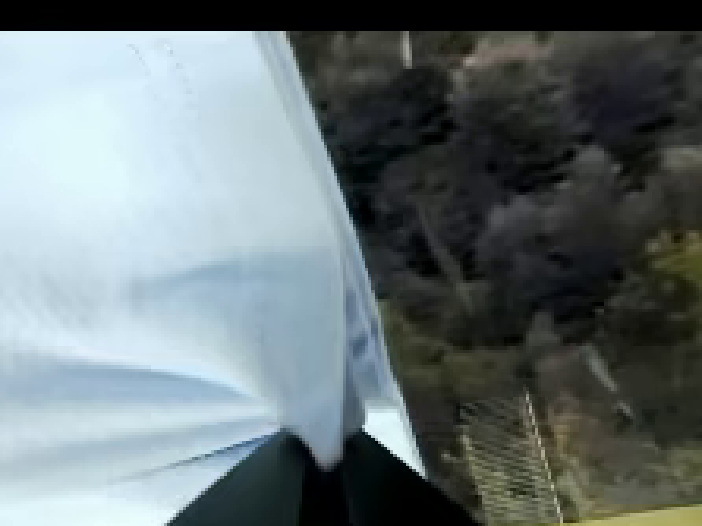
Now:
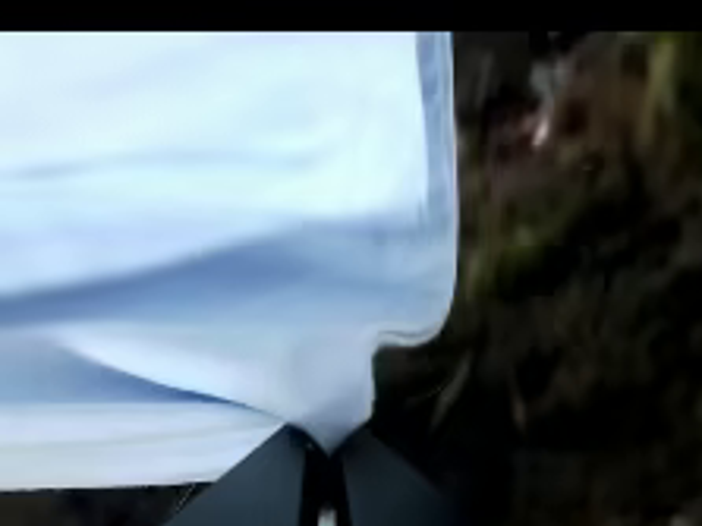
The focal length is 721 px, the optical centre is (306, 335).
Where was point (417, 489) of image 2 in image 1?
on the gripper
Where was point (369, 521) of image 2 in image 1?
on the gripper
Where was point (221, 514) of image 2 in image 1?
on the gripper
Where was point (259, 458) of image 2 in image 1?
on the gripper
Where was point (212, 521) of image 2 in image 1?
on the gripper
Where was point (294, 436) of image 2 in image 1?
on the gripper
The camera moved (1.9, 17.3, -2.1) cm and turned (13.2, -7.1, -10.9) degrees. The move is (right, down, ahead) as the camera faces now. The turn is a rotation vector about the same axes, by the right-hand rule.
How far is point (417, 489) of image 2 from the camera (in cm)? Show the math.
Match in image 1: it moves with the camera, so can't triangulate
Estimated depth ≈ 14.7 cm
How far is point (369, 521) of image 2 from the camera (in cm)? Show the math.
Match in image 1: it moves with the camera, so can't triangulate
Estimated depth ≈ 13.7 cm
